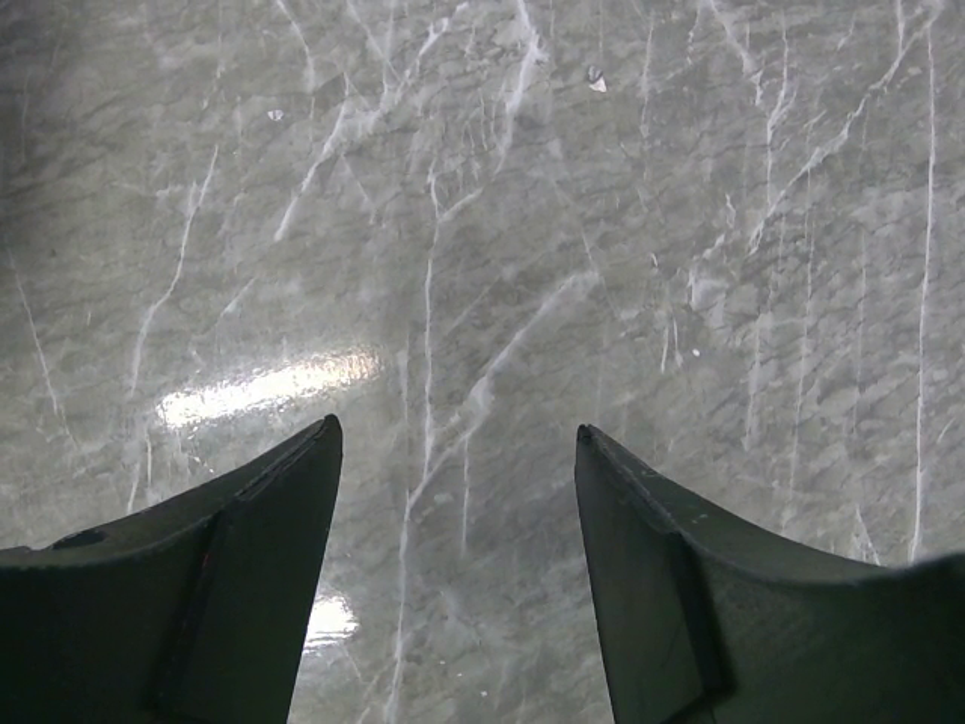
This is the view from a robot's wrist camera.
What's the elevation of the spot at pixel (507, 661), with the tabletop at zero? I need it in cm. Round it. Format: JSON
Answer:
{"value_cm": 0}
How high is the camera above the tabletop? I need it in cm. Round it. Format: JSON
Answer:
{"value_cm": 30}
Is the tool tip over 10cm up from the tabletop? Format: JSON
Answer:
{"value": true}
